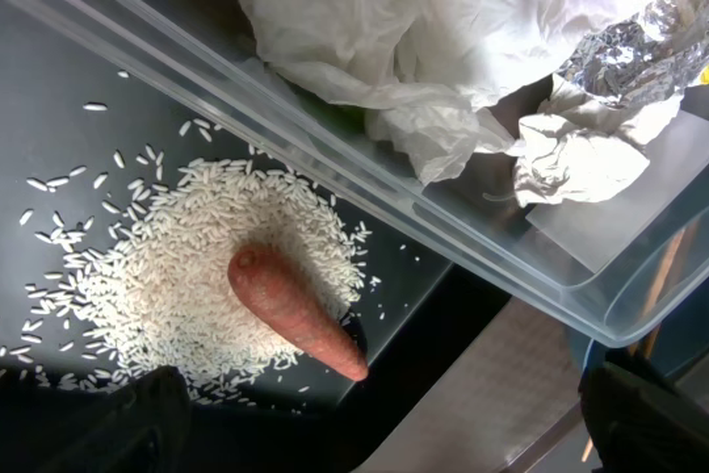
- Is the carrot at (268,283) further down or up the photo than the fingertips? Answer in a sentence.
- The carrot at (268,283) is further up in the photo.
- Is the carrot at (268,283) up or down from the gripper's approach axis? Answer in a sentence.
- In the gripper's frame, pointing straight at the carrot at (268,283) requires the gripper to move down.
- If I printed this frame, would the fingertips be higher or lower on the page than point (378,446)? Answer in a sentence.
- In the frame, the fingertips appear higher than point (378,446).
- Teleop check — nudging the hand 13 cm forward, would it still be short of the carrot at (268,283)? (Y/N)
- N.
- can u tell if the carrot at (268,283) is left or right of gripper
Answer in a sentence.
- For alignment with the carrot at (268,283), the direction of travel is left.
